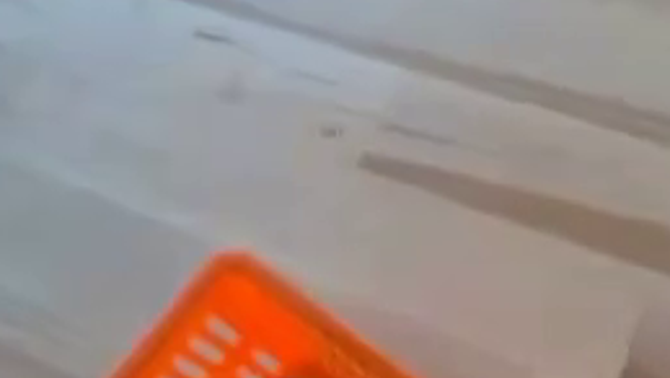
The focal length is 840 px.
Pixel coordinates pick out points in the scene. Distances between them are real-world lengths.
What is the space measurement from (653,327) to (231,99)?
18.1 cm

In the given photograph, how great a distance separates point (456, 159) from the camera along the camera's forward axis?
296mm

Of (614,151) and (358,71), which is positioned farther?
(358,71)

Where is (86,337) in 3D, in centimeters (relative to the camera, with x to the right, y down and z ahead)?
(-8.6, 5.3, 30.9)

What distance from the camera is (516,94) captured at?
30.1 cm

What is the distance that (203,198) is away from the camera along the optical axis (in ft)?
1.055

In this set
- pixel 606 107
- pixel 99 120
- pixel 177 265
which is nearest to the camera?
pixel 606 107

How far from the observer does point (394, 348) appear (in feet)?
0.893

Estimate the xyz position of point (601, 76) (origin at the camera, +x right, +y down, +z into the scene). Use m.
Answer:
(0.095, -0.040, 0.294)

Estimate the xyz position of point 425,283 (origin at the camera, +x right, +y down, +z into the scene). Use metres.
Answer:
(0.031, 0.032, 0.279)

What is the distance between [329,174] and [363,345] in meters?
0.105

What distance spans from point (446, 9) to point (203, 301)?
15.5 cm

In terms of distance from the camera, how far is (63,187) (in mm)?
343

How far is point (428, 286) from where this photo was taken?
0.912ft

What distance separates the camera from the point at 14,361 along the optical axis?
0.314m

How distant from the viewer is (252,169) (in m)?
0.320

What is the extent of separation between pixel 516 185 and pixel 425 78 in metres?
0.057

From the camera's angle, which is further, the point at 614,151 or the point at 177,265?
the point at 177,265

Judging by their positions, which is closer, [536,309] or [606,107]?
[536,309]

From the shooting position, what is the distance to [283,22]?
0.348m

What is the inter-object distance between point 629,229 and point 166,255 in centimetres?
16.4

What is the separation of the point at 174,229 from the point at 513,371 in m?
0.136

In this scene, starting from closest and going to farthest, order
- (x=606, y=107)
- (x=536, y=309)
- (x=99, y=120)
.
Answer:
(x=536, y=309), (x=606, y=107), (x=99, y=120)
